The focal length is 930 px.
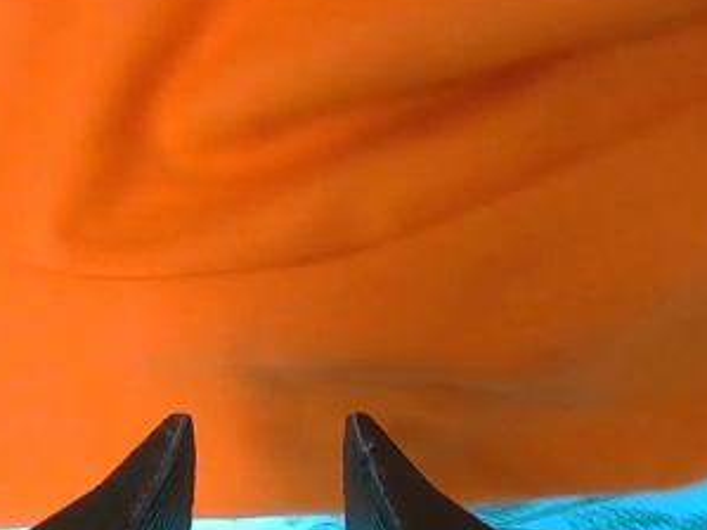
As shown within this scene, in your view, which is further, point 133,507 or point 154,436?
point 154,436

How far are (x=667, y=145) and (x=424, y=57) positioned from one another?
0.039 m

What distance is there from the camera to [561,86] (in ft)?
0.474

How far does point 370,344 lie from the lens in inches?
6.72

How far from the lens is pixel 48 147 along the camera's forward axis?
0.563 ft

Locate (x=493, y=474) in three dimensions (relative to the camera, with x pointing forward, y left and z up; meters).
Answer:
(0.174, -0.026, -0.039)

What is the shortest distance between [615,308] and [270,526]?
0.292 ft

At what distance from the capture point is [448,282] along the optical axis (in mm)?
161

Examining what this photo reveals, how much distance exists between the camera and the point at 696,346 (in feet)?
0.501

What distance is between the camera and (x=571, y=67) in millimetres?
143

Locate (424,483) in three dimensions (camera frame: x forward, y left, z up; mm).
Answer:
(110, -8, -26)

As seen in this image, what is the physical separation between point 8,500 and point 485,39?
6.09 inches

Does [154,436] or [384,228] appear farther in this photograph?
[384,228]

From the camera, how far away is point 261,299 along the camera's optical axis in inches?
6.83

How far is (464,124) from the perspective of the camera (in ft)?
0.498

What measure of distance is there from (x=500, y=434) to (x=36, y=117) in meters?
0.105

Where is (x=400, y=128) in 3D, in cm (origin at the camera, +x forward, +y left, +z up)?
(15.6, -0.7, 2.2)

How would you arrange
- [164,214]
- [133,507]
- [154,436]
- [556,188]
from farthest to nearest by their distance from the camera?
[164,214] > [556,188] > [154,436] > [133,507]

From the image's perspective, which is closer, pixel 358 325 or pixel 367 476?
pixel 367 476

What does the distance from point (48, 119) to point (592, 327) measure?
0.344 ft

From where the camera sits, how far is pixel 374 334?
0.555 feet

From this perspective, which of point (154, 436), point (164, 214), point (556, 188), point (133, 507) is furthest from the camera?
point (164, 214)
